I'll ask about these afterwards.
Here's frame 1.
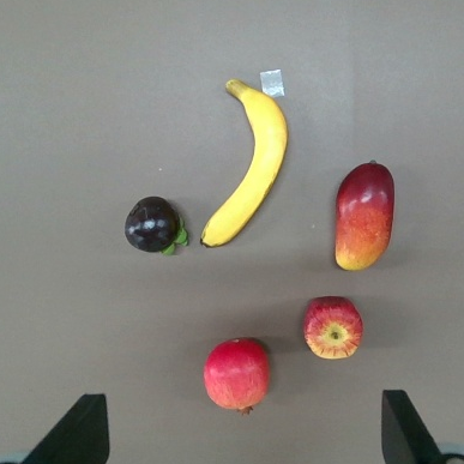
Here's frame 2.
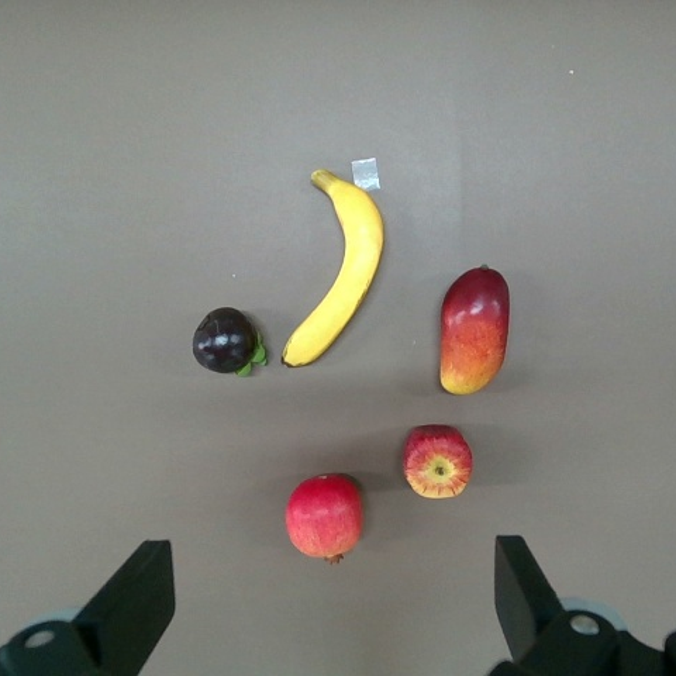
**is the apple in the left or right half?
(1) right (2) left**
(1)

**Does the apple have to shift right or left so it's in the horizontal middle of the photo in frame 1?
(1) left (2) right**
(1)

